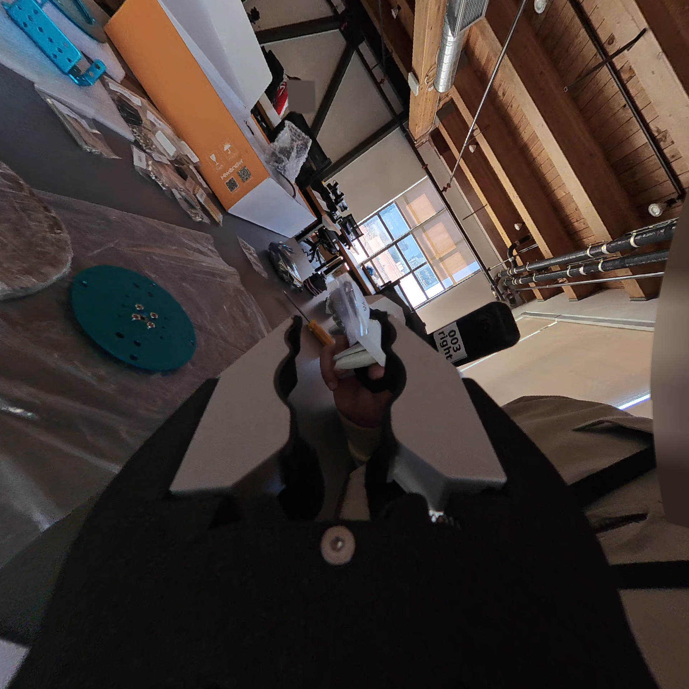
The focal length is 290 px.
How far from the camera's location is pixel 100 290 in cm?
17.4

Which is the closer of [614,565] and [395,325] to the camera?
[395,325]

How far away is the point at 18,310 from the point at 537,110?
4.320 meters

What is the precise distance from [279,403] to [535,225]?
17.009 feet

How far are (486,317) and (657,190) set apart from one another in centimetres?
397.2

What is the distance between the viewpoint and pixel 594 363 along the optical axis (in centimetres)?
291.0

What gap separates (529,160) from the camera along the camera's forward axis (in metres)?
4.021

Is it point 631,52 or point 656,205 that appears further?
point 656,205

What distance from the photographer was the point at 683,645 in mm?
159

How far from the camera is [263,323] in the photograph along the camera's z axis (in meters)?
0.352

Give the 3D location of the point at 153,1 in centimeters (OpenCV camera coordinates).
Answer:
(-25.1, -45.1, 37.9)

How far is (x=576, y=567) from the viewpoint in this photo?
5.1 centimetres

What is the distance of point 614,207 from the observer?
3.014 meters

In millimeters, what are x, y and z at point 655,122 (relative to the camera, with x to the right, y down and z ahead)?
(2559, -1824, 2379)

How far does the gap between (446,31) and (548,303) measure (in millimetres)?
3993

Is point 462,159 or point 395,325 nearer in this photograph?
point 395,325

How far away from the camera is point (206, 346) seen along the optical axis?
24.0 cm
